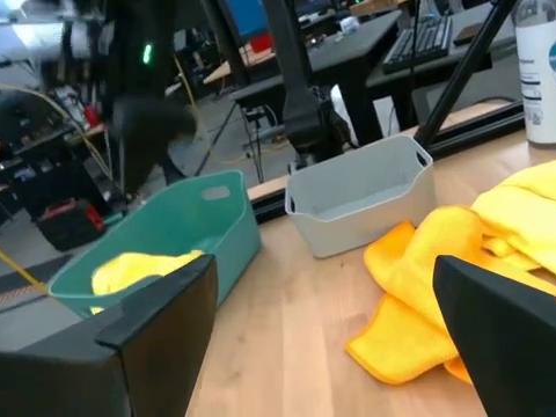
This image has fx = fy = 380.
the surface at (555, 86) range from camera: 18.2 inches.
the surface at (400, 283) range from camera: 13.2 inches.
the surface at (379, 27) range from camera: 47.7 inches.
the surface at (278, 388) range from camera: 14.0 inches.
